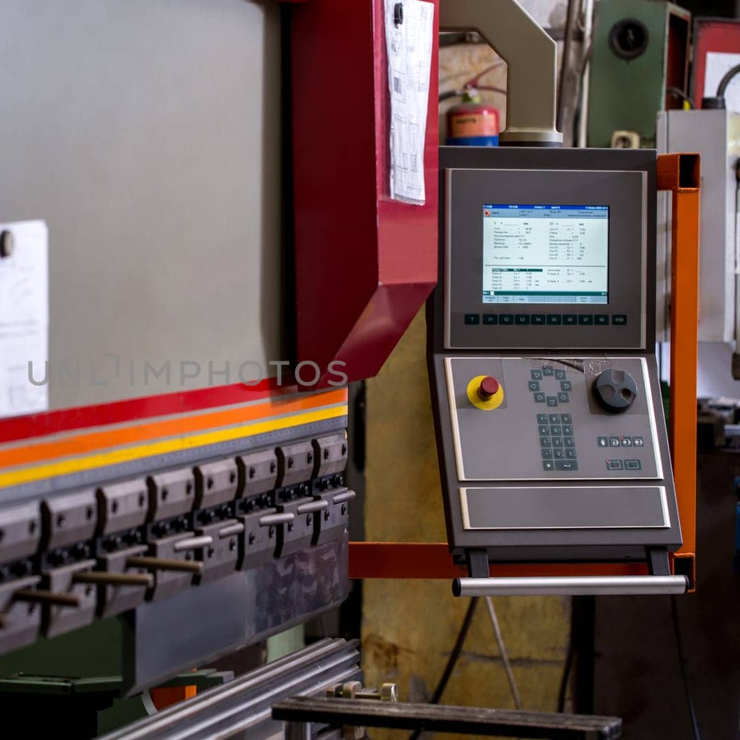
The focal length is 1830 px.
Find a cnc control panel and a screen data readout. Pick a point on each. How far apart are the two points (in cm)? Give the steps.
Cnc control panel: pixel (548, 360), depth: about 279.9 cm
Screen data readout: pixel (545, 253), depth: about 279.4 cm
Gap across the image: about 16.4 cm
Depth gap = 279.9 - 279.4 = 0.5 cm
Straight-line distance = sqrt(gap across the image^2 + depth gap^2) = sqrt(16.4^2 + 0.5^2) = 16.4 cm
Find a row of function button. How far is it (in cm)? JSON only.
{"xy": [545, 320], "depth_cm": 279.6}
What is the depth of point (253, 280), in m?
2.554
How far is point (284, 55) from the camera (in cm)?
259.0
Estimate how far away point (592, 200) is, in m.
2.802
